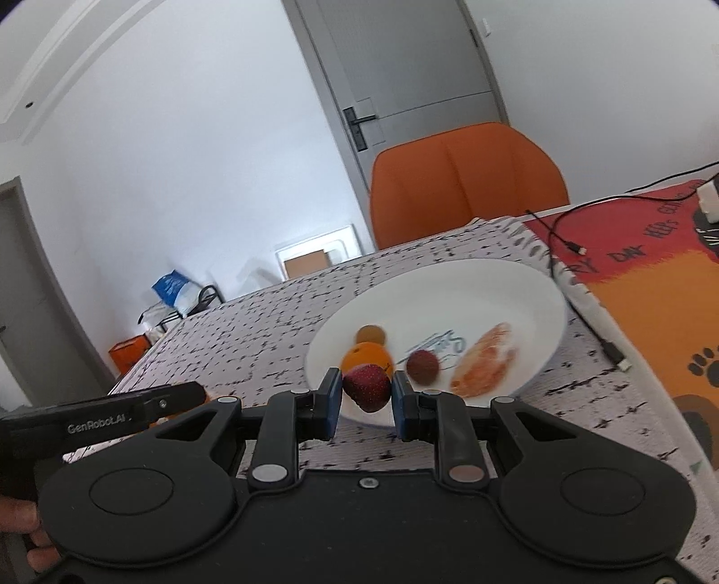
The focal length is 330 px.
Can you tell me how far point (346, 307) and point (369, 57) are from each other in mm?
1564

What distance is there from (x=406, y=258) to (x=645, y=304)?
0.320 metres

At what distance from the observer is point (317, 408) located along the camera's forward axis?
0.096 metres

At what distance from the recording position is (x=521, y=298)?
254 millimetres

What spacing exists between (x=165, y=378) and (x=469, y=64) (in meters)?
1.762

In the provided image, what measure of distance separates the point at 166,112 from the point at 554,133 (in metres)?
1.995

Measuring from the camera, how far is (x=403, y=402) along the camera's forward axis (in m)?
0.099

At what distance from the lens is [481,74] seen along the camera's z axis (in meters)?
1.346

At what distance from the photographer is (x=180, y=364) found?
0.417m

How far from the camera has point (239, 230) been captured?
1.782 m

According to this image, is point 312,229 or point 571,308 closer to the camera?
point 571,308

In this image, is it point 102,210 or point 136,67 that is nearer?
point 136,67

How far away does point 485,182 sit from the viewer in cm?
73.1

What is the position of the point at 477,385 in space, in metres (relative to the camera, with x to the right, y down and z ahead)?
(0.068, 0.056, 0.201)

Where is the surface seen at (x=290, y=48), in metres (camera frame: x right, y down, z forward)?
(-0.401, -1.266, 1.330)

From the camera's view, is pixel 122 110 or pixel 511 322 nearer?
pixel 511 322

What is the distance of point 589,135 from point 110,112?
2557mm

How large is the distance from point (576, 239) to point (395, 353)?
28.1cm

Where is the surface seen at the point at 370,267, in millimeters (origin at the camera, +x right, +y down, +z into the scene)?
(2, -43, 492)

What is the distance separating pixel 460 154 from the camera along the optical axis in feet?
2.420

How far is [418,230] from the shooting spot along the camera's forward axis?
28.21 inches

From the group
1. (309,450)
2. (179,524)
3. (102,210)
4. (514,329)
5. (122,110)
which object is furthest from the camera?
(102,210)

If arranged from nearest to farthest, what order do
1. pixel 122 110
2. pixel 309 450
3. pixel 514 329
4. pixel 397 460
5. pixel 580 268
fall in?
pixel 397 460 < pixel 309 450 < pixel 514 329 < pixel 580 268 < pixel 122 110
